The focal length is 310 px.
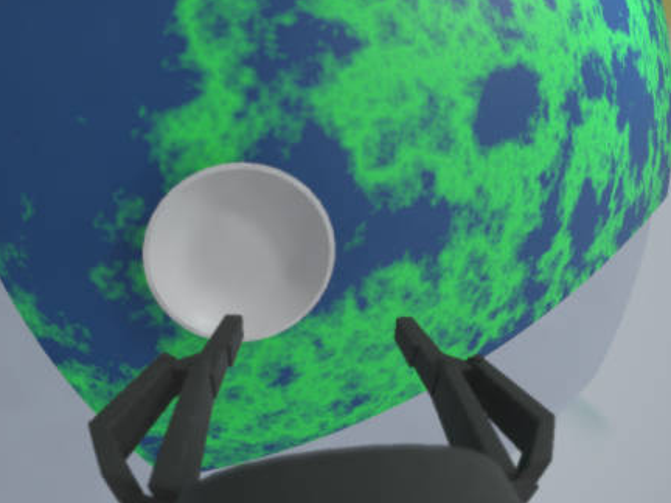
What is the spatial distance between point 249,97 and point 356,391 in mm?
245

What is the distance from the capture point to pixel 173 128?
5.39 inches

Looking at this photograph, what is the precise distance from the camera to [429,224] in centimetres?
21.7

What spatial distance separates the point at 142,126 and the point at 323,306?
15.9cm

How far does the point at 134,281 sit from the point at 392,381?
0.23 meters

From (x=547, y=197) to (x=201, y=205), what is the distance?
0.31m

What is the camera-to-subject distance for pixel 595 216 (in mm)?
324

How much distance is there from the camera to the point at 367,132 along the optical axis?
0.576ft

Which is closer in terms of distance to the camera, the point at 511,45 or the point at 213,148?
the point at 213,148

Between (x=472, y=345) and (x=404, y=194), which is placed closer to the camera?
(x=404, y=194)

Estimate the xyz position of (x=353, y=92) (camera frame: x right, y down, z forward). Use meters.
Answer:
(0.011, -0.091, 0.163)

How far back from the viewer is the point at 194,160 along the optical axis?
14.8cm

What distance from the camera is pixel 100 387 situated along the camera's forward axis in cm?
17.3

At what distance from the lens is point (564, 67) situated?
21.4 centimetres

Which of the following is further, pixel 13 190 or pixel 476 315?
pixel 476 315

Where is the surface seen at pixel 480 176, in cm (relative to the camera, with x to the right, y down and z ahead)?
(11.2, -5.7, 21.9)

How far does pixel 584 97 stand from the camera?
0.784 feet
